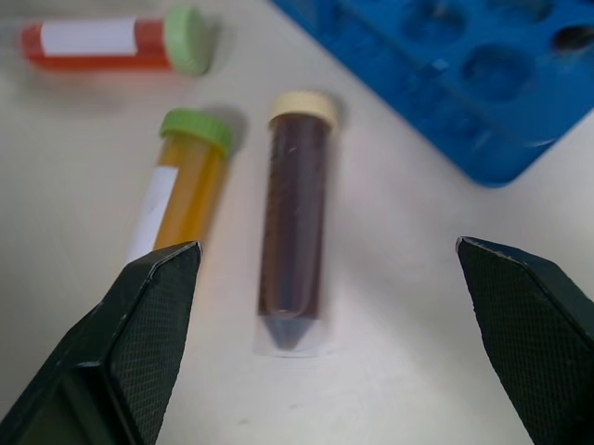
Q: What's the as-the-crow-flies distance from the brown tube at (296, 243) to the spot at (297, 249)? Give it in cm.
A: 0.3
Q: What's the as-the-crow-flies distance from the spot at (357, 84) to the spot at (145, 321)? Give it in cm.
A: 18.2
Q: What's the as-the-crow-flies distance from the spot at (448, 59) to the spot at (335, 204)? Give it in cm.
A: 8.2
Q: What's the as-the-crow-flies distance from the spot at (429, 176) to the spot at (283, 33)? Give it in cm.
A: 12.3
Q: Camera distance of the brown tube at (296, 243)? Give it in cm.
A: 16.0
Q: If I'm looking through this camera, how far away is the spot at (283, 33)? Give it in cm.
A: 22.2
